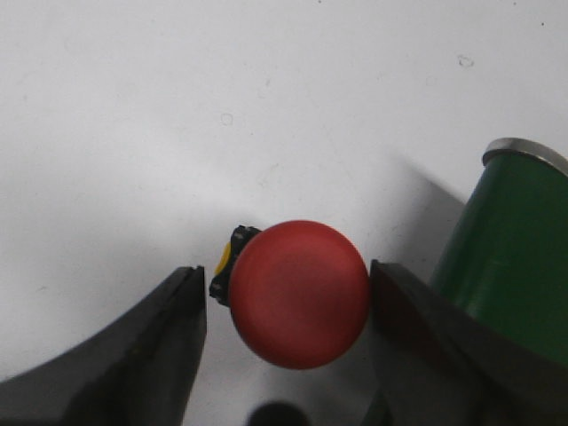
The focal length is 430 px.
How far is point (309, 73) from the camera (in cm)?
20.3
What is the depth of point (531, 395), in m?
0.06
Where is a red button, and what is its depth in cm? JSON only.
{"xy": [298, 288], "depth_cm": 11.4}
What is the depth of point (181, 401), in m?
0.10
